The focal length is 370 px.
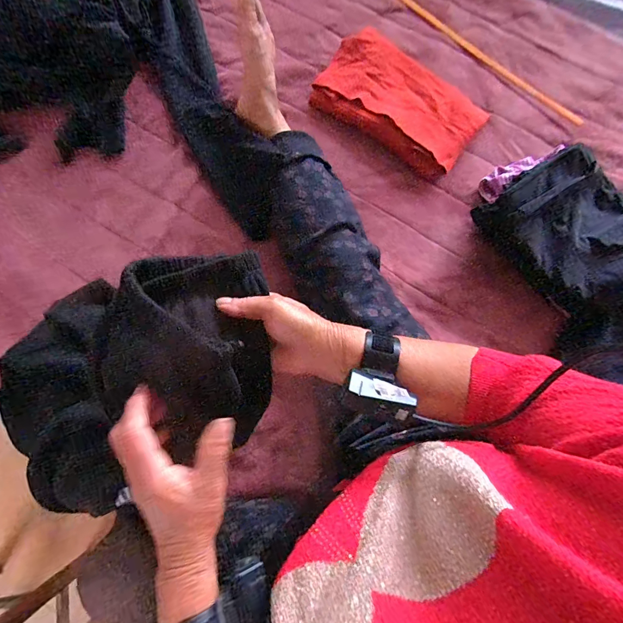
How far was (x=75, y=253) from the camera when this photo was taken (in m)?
0.639

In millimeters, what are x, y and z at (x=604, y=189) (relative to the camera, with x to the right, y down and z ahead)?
(482, -201, 602)

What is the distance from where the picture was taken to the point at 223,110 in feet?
2.279

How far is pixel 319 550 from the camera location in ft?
1.065

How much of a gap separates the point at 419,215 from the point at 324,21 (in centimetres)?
49.6

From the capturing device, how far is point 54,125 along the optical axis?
0.667m

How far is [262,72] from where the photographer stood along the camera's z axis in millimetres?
628

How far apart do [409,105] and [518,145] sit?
232 mm

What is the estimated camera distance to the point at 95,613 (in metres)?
0.942

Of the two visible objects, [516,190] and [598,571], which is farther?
[516,190]

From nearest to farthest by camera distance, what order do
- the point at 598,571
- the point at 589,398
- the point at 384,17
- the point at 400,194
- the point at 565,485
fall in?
the point at 598,571 < the point at 565,485 < the point at 589,398 < the point at 400,194 < the point at 384,17

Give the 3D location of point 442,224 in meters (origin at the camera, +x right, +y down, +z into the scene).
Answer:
(0.243, -0.161, 0.679)

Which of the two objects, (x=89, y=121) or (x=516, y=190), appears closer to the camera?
(x=516, y=190)

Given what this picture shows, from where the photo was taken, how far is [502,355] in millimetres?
354

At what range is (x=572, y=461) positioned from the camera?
0.727ft

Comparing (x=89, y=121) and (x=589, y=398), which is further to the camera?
(x=89, y=121)

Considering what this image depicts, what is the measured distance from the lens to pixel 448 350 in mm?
372

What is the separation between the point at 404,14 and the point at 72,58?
2.213 ft

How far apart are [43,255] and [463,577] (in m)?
0.747

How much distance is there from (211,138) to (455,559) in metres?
0.720

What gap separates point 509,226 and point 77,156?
0.787 meters

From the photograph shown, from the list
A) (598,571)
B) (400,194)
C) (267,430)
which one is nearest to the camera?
(598,571)

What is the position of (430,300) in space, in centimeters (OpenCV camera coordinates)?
(21.2, -2.0, 65.1)
